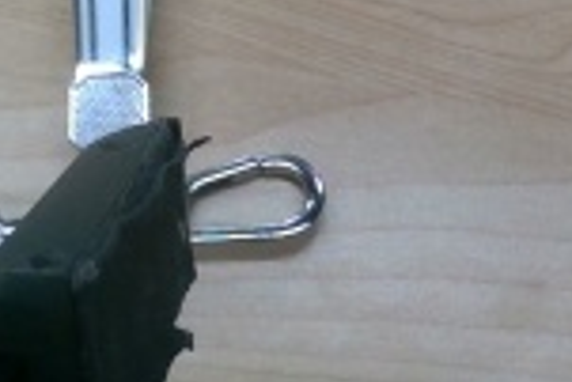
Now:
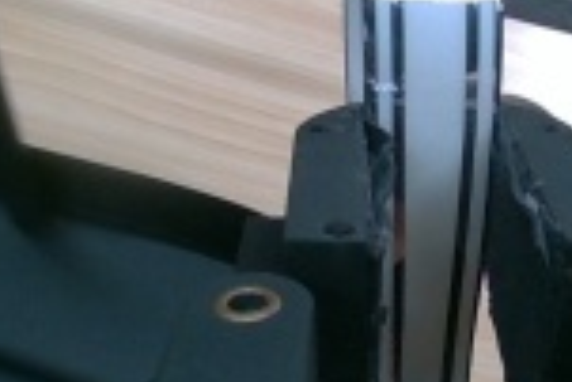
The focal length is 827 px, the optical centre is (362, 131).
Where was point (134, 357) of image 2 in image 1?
out of view
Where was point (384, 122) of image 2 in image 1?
moved
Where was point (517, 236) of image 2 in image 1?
on the gripper
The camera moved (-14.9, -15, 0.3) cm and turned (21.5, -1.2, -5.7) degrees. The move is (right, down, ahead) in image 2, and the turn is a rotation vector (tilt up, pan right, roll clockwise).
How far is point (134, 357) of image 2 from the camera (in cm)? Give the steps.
In image 1: out of view, so can't triangulate
Depth ≈ 27.6 cm
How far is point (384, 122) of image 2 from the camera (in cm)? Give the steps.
In image 1: it moved, so can't triangulate
Depth ≈ 9.7 cm
